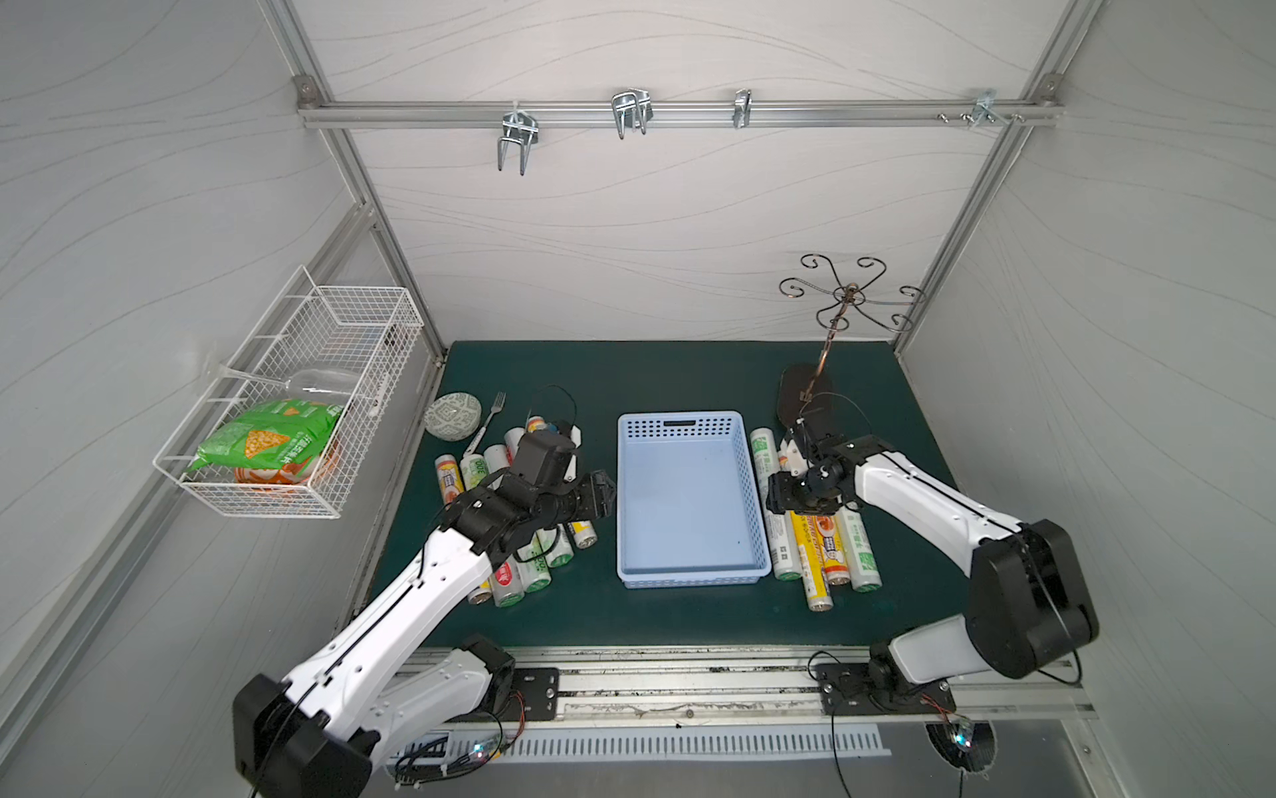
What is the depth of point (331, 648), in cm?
42.0
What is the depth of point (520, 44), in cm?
76.4
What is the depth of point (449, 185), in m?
0.942
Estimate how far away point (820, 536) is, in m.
0.888
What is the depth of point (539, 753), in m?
0.703
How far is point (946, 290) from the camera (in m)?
1.106
